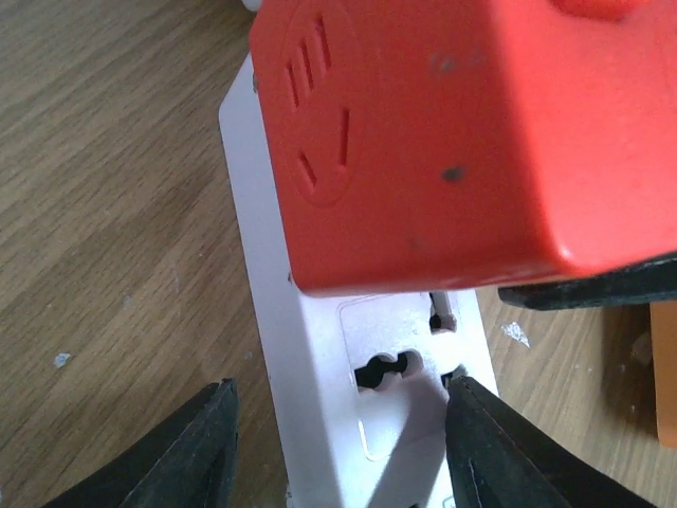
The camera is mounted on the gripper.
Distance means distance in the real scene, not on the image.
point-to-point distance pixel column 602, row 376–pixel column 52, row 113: 21.1 centimetres.
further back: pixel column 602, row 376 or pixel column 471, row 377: Pixel column 602, row 376.
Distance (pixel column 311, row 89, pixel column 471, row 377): 6.9 centimetres.
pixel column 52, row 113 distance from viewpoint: 9.6 centimetres.
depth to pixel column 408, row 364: 9.8 centimetres.
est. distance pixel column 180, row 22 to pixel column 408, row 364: 10.9 centimetres.
